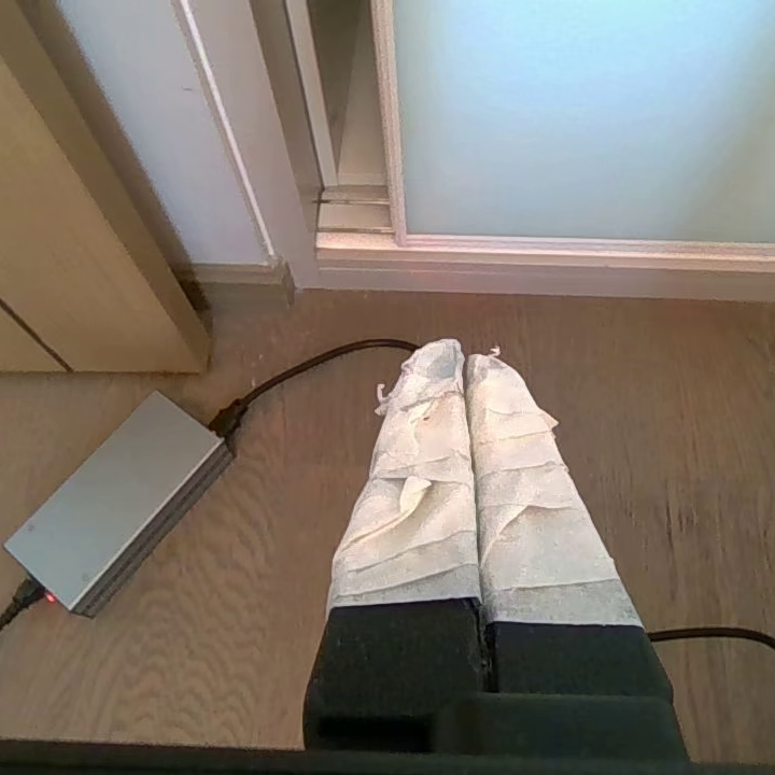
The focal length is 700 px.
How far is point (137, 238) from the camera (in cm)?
58.7
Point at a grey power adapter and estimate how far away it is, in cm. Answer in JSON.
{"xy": [95, 529], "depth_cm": 67.0}
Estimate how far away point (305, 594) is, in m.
0.704
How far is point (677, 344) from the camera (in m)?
0.796
